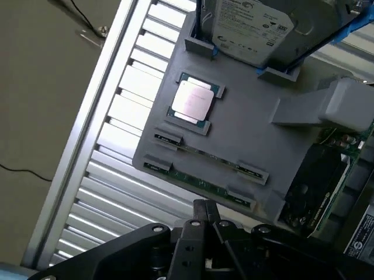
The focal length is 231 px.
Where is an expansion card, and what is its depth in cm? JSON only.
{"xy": [318, 176], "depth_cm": 22.8}
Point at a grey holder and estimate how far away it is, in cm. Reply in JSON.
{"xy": [244, 125], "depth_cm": 28.4}
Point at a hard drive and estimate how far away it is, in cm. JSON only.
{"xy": [251, 26], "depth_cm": 19.0}
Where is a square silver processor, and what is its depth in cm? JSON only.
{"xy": [192, 101], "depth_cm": 27.0}
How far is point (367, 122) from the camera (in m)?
0.14
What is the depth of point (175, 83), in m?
0.28
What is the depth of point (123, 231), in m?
0.31
